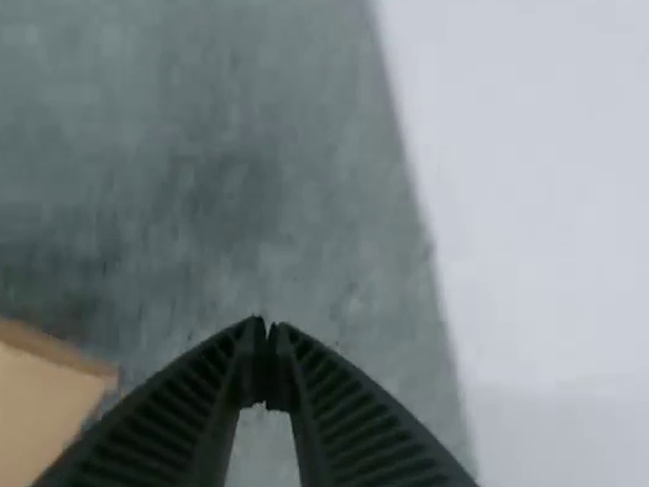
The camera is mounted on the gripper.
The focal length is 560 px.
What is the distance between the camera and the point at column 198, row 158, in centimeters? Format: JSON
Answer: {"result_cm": 27.7}
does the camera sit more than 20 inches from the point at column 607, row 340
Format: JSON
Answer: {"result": false}
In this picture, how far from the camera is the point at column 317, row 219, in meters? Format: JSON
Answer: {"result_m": 0.314}
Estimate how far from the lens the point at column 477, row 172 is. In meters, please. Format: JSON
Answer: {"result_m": 0.336}
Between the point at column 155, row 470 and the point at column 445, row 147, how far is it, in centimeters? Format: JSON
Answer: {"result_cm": 29.6}
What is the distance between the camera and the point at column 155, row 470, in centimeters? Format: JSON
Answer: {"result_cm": 8.5}
